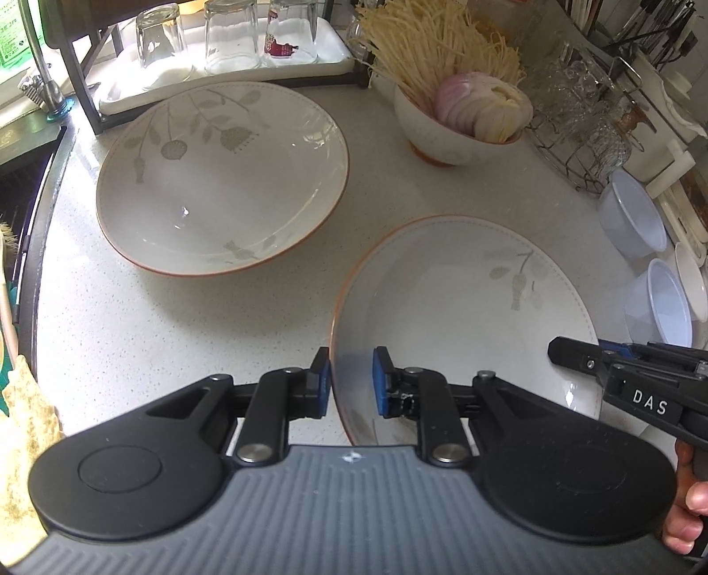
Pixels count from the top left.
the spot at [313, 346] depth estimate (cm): 20.2
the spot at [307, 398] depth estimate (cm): 9.8
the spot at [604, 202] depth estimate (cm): 31.2
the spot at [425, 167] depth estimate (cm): 28.6
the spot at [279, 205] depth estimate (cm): 23.7
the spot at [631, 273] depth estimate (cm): 30.3
